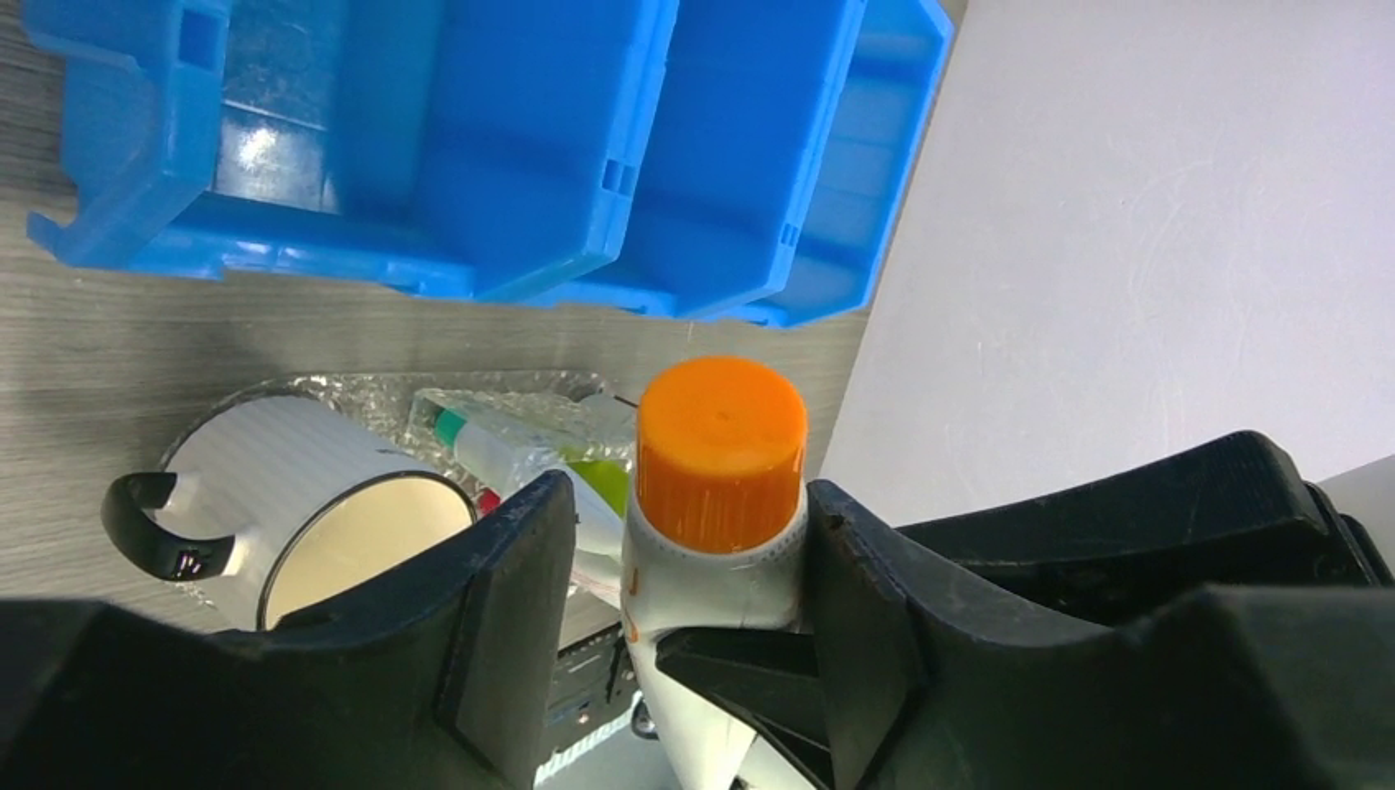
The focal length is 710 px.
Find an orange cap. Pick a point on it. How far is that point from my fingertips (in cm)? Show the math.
Where the fingertips would meet: at (685, 485), depth ≈ 14.9 cm
Orange cap: at (724, 418), depth ≈ 10.8 cm
Ahead = object depth − fingertip depth = 10.8 − 14.9 = -4.1 cm
Right of the fingertips ≈ 0.7 cm
Down from the fingertips ≈ -1.5 cm
Total distance = √(ahead² + right² + down²) = √((-4.1)² + 0.7² + (-1.5)²) = 4.4 cm
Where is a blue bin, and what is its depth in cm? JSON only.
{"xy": [393, 144], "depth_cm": 31.3}
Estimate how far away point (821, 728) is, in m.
0.146
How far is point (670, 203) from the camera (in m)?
0.434
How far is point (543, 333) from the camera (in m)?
0.433
